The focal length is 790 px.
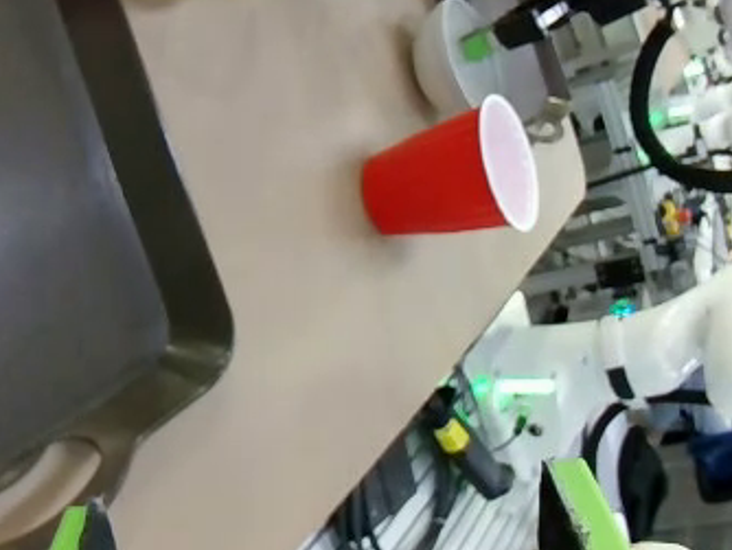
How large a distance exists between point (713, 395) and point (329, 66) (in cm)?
61.8

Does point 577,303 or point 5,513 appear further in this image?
point 577,303

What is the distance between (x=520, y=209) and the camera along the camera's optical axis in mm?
556

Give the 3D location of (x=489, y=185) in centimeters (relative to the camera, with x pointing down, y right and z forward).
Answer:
(-5.8, 8.1, 51.2)

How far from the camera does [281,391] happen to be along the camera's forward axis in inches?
18.23

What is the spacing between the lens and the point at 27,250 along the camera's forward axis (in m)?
0.323

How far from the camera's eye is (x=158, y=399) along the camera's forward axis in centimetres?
36.2

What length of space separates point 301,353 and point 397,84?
0.283 meters

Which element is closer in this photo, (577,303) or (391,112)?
(391,112)

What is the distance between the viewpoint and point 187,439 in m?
0.391

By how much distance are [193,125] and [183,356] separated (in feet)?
0.432

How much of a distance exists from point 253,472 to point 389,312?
191 mm

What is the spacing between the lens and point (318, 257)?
0.518m

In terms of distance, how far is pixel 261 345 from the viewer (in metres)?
0.454

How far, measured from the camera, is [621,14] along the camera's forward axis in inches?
25.56

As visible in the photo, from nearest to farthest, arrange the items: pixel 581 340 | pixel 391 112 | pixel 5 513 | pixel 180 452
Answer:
pixel 5 513
pixel 180 452
pixel 391 112
pixel 581 340

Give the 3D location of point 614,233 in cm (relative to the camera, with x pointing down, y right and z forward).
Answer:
(-13.4, 88.0, 271.9)

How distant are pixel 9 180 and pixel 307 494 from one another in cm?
25.8

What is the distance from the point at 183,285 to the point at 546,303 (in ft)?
8.693

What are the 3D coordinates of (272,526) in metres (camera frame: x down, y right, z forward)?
(0.144, -0.051, 0.436)

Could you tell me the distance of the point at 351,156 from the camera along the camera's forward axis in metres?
0.576

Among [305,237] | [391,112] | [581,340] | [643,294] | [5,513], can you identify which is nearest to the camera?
[5,513]

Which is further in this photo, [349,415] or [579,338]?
[579,338]
